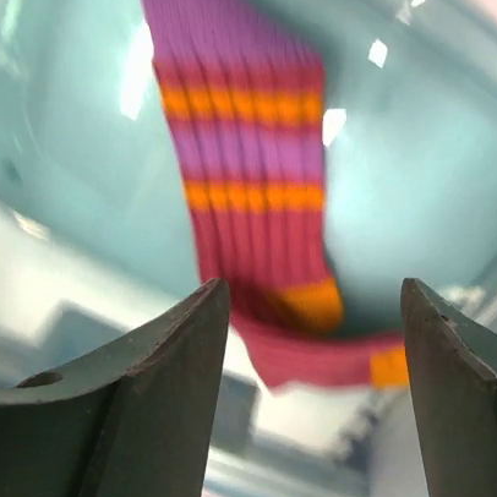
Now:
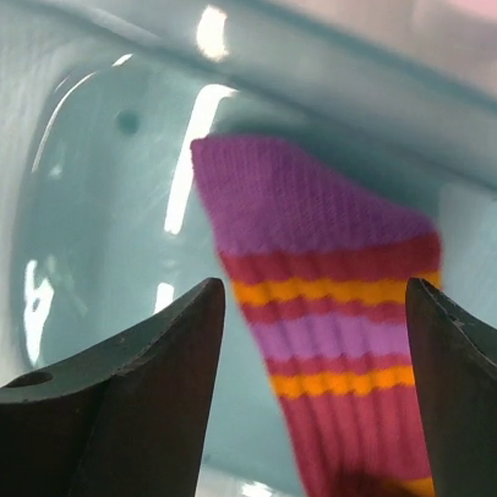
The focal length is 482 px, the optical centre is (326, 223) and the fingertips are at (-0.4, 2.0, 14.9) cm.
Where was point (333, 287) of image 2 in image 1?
[240, 102]
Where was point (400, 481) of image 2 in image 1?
[280, 295]
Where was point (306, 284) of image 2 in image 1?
[219, 98]
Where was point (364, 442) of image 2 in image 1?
[255, 255]
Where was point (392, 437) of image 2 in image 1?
[277, 253]
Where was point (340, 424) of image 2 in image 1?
[237, 235]
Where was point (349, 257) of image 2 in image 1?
[254, 77]
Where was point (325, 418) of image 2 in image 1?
[224, 223]
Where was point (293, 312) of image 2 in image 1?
[207, 124]
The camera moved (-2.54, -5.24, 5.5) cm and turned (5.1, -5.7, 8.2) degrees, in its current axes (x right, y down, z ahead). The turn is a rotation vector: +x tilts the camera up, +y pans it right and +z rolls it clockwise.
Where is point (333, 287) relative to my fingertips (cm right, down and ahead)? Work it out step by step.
Match in image 1: (240, 102)
Lens distortion: small
With the camera's turn undone = (240, 102) rotated by (-5.1, 5.7, -8.2) degrees = (277, 158)
Shift in y = 158 - 287 = -129 px
Pixels from centre = 158 - 223 = -65 px
Depth = (focal length × move down - pixels from centre × move ahead) / shift = (482 × (-5.24) - (-65) × 5.5) / (-129) = (-2525.68 - (-357.5)) / (-129) = -2168.18 / (-129) = 16.8 cm
Right of the camera = (x - centre x) × depth / focal length = (333 - 326) × 16.8 / 482 = 0.2 cm
Down from the camera = (y - centre y) × depth / focal length = (287 - 223) × 16.8 / 482 = 2.2 cm
From the fingertips = (right, down, depth) - fingertips = (0.2, 2.2, 16.8) - (-0.4, 2.0, 14.9) = (0.6, 0.2, 1.9) cm
Between the fingers? maybe
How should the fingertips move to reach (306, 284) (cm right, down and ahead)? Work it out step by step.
Match in image 1: (219, 98)
Lens distortion: small
With the camera's turn undone = (219, 98) rotated by (-5.1, 5.7, -8.2) degrees = (257, 157)
Shift in y = 157 - 284 = -127 px
Pixels from centre = 157 - 223 = -66 px
Depth = (focal length × move down - pixels from centre × move ahead) / shift = (482 × (-5.24) - (-66) × 5.5) / (-127) = (-2525.68 - (-363)) / (-127) = -2162.68 / (-127) = 17.0 cm
Right of the camera = (x - centre x) × depth / focal length = (306 - 326) × 17.0 / 482 = -0.7 cm
Down from the camera = (y - centre y) × depth / focal length = (284 - 223) × 17.0 / 482 = 2.2 cm
From the fingertips = (right, down, depth) - fingertips = (-0.7, 2.2, 17.0) - (-0.4, 2.0, 14.9) = (-0.3, 0.2, 2.1) cm
Between the fingers? maybe
